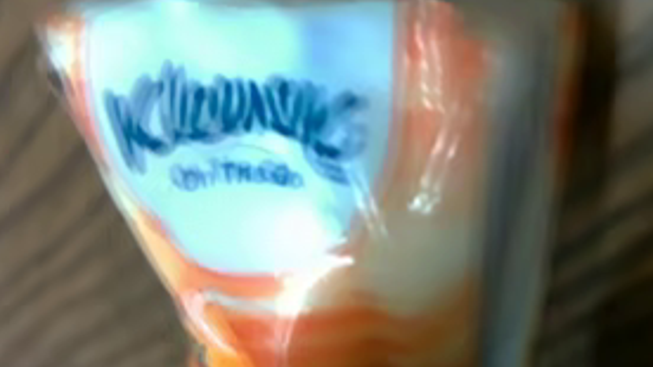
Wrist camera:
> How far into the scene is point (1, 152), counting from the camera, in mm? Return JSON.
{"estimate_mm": 152}
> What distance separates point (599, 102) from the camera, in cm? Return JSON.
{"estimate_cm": 8.0}
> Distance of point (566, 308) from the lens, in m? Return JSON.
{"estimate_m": 0.095}
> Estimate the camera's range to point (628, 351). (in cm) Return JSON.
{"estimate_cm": 9.2}
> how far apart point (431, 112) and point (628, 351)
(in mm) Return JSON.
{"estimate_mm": 47}
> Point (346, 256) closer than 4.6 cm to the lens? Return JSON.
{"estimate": false}
